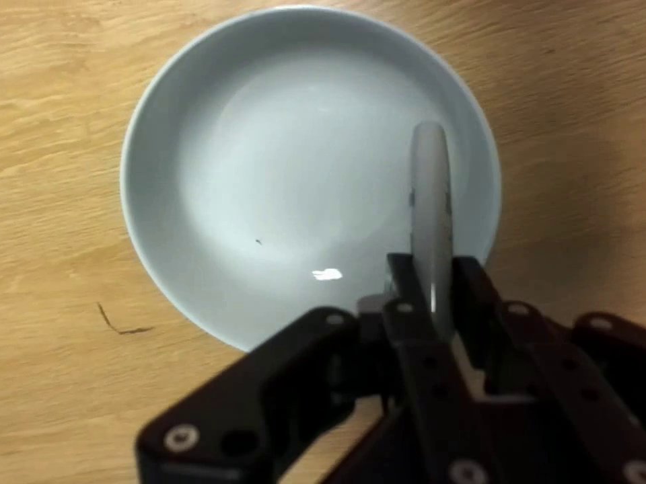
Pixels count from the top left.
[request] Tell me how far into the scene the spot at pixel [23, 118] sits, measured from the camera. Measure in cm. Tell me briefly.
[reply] 28.7 centimetres or so.
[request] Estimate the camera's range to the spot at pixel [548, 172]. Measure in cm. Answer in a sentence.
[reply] The camera is 28.1 centimetres from the spot at pixel [548, 172].
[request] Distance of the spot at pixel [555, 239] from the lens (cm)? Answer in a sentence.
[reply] The camera is 29.6 centimetres from the spot at pixel [555, 239].
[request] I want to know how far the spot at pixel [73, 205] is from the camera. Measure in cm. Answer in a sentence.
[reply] It's about 30.5 centimetres away.
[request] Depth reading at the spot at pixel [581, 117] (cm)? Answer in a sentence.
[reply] I'd say 26.9 centimetres.
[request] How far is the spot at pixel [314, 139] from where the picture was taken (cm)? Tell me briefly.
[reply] Around 27.8 centimetres.
